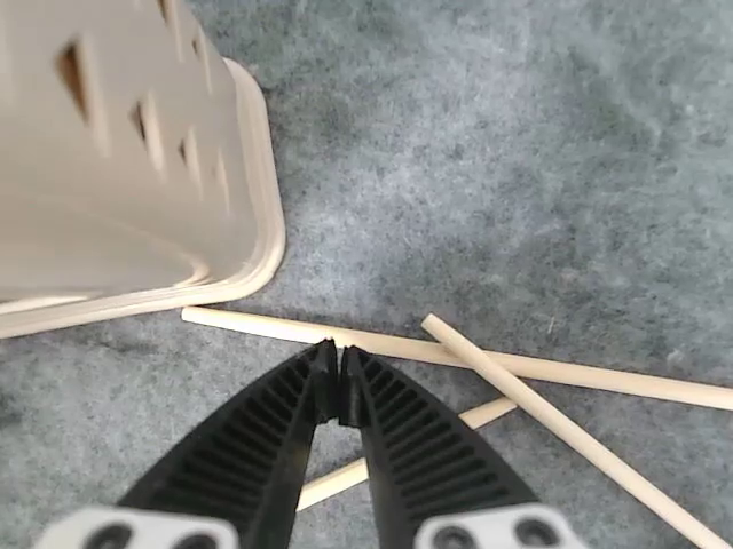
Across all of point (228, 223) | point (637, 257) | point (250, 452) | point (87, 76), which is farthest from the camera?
point (637, 257)

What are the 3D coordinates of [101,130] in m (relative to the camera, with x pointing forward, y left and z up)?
(0.069, 0.034, 0.018)

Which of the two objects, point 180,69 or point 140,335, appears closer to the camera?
point 180,69

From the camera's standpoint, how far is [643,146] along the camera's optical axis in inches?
5.75

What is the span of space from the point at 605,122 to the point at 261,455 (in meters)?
0.127

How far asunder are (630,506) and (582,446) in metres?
0.022

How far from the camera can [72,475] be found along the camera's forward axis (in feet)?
0.508

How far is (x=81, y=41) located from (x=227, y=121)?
66 millimetres

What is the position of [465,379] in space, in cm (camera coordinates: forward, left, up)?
(14.7, -2.9, -3.1)

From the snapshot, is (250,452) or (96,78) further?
(250,452)

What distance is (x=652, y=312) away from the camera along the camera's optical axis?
0.471ft

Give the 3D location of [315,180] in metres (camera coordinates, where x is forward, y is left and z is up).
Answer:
(0.156, 0.014, 0.026)

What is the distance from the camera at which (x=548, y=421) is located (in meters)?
0.138

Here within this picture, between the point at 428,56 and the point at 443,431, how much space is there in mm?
109

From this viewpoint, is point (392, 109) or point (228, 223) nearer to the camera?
point (228, 223)

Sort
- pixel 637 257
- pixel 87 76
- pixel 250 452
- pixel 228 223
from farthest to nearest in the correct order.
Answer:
pixel 637 257
pixel 228 223
pixel 250 452
pixel 87 76

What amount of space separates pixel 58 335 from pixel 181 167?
93 millimetres

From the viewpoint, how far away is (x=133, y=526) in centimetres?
6.9

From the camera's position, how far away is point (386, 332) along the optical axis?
15.1cm

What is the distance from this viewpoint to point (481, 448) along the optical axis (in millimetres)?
90

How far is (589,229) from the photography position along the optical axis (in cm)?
14.6

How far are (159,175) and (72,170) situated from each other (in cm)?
2.1

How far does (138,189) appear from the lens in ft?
0.261
